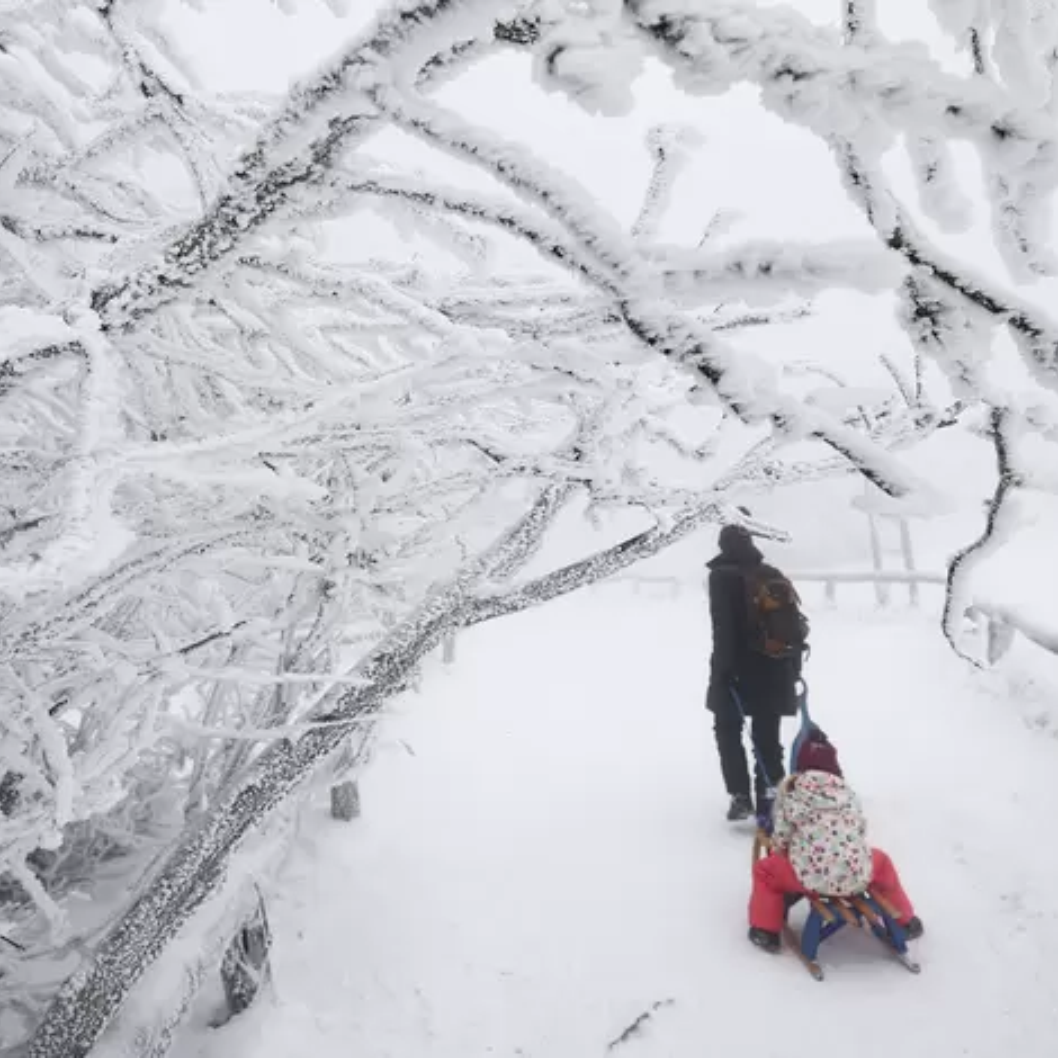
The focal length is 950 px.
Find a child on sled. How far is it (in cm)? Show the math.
Location: (820, 849)
Edge pixels: (782, 948), (813, 728)
Size in the image = √((813 − 782)² + (948 − 728)²) = 222 px
Physical size ≈ 91.6 cm
Depth = focal length × physical size ÷ size in the image = 950 × 91.6 ÷ 222 = 392.0 cm
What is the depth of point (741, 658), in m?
5.073
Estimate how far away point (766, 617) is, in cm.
497.3
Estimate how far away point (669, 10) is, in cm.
146.5
